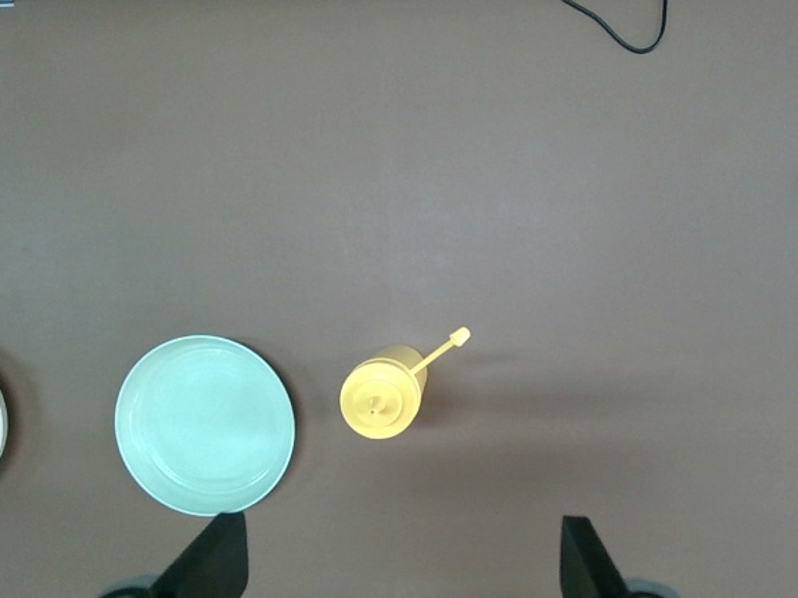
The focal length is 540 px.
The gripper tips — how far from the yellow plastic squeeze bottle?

252mm

